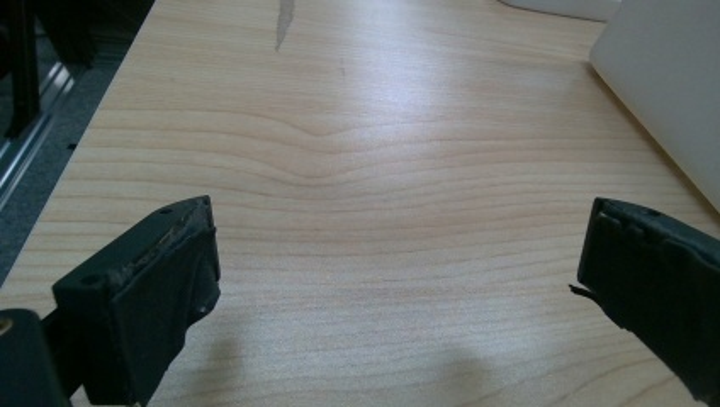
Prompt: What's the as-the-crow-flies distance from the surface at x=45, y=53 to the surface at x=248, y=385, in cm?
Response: 118.9 cm

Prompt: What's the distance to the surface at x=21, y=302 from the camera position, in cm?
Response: 9.7 cm

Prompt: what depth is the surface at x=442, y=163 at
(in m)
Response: 0.156 m

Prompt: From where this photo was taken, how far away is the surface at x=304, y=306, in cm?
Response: 10.9 cm

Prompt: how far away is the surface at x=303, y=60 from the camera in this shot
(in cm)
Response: 18.6 cm

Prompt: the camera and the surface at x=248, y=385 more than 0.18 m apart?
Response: no

